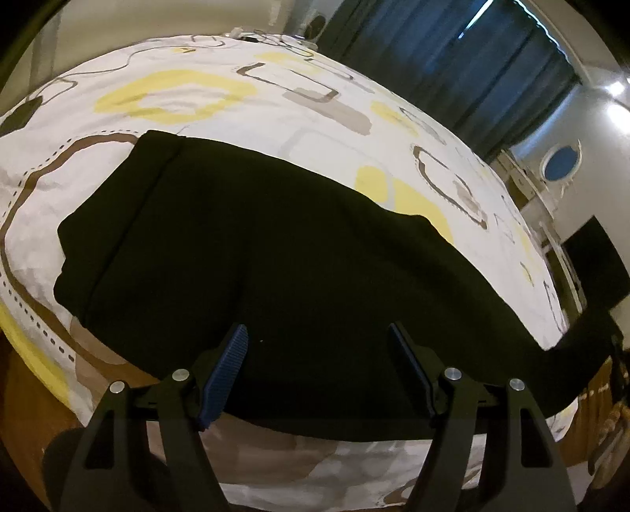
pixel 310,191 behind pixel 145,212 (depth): 2.2 inches
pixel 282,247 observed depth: 5.8 inches
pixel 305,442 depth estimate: 4.1 inches
